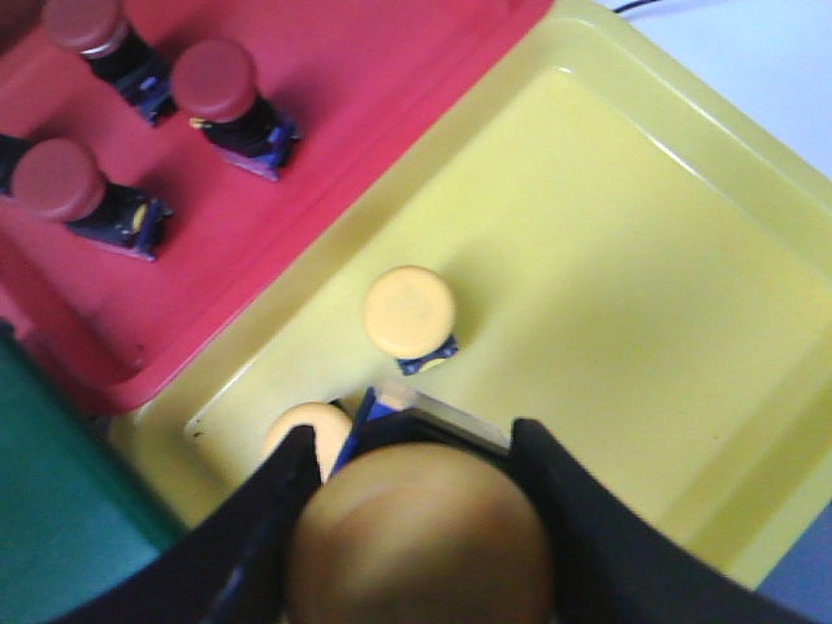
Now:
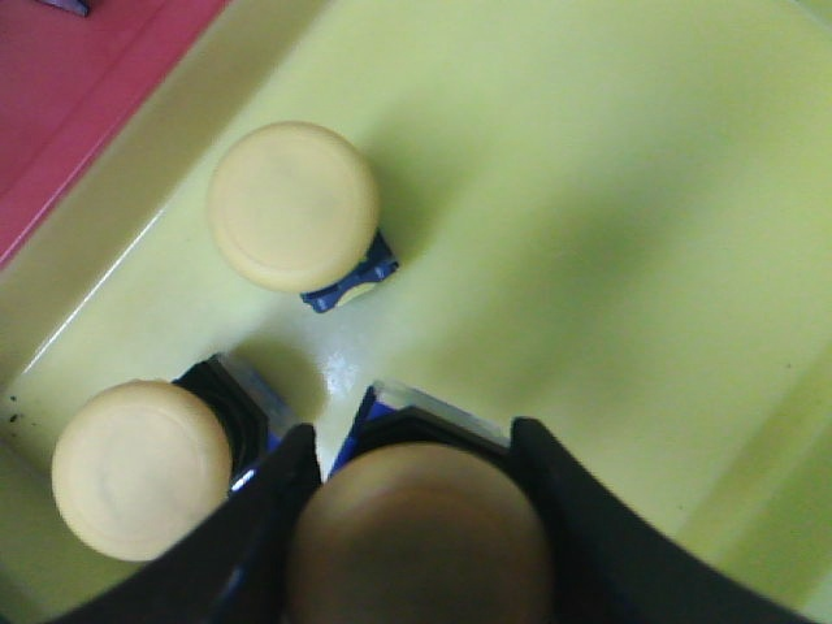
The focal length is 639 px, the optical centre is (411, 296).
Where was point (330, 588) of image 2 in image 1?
moved
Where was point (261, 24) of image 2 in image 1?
[383, 198]
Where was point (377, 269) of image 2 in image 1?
[446, 350]
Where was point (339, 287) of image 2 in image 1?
[423, 360]
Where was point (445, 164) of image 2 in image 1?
[491, 290]
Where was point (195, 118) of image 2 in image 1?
[337, 252]
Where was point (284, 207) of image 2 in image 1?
[404, 311]
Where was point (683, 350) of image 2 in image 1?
[644, 424]
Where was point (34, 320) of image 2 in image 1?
[222, 370]
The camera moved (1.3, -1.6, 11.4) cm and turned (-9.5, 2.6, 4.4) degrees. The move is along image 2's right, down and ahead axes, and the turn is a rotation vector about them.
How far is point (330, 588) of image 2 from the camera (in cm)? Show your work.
Match in image 1: it moved, so can't triangulate
Depth ≈ 8.3 cm
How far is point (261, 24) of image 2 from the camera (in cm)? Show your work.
Match in image 1: (383, 198)
Lens distortion: small
Corrected for the turn = (383, 198) rotated by (9.5, -2.6, -4.4) degrees = (340, 89)
Disparity in x = 340 − 261 = 79 px
Pixels from centre = 340 − 411 = -71 px
Depth = (focal length × move right − pixels from centre × move ahead) ÷ disparity = (639 × 1.3 − (-71) × 11.4) ÷ 79 = (830.7 − (-809.4)) ÷ 79 = 1640.1 ÷ 79 = 20.8 cm
